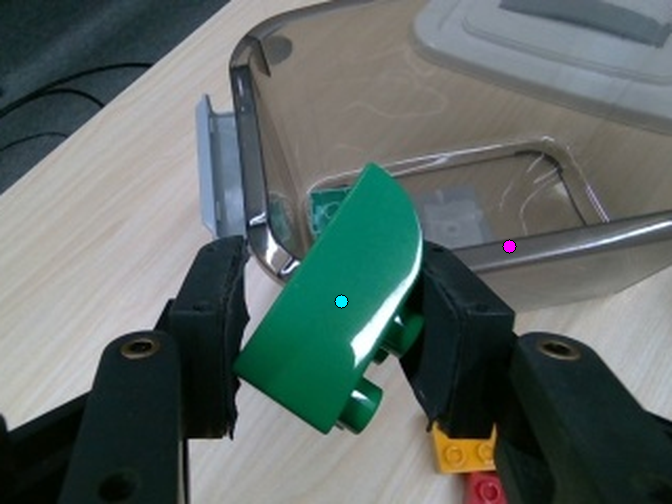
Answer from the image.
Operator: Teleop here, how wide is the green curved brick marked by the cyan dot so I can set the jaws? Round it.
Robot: about 0.03 metres
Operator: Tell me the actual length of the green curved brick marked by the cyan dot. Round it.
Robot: about 0.05 metres
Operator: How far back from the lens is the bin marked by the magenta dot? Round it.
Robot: about 0.16 metres
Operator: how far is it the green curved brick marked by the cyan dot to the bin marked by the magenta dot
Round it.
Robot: about 0.10 metres
